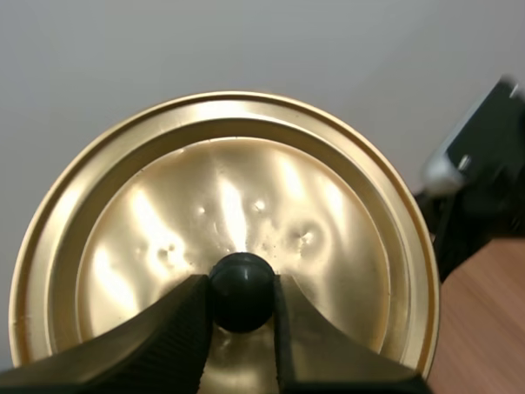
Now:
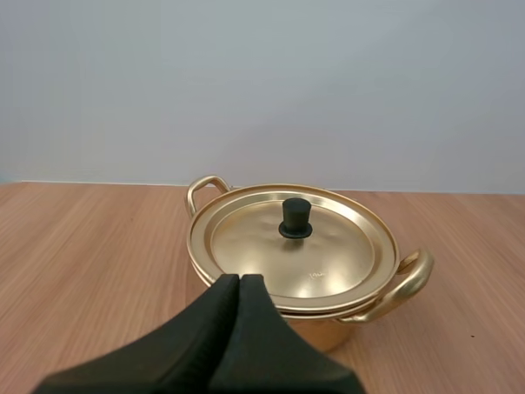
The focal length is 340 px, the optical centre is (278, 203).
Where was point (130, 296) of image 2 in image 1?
out of view
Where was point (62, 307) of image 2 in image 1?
out of view
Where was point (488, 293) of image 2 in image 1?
[452, 324]
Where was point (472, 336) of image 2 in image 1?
[447, 374]
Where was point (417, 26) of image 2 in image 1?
[342, 116]
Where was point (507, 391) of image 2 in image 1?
out of view
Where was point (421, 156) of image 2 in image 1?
hidden
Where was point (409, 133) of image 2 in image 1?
hidden
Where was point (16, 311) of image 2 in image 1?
out of view
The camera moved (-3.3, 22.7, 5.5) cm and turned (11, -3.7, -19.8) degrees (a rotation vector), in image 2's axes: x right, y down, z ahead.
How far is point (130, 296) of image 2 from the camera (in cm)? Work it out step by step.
Same point in image 1: out of view, so can't triangulate
Depth ≈ 30.7 cm
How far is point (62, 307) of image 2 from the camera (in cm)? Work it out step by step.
Same point in image 1: out of view, so can't triangulate
Depth ≈ 29.0 cm
